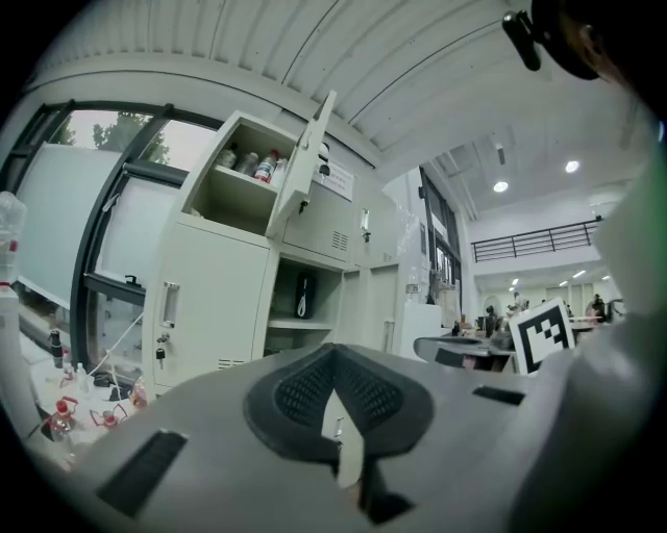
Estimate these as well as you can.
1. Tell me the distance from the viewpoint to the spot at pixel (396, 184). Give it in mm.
1807 millimetres.
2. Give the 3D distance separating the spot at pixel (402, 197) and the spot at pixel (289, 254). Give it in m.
1.928 metres.
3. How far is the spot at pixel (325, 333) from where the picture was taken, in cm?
61.7 centimetres.
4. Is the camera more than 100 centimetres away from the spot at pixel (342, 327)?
Nope.
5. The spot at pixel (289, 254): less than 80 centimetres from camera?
Yep.
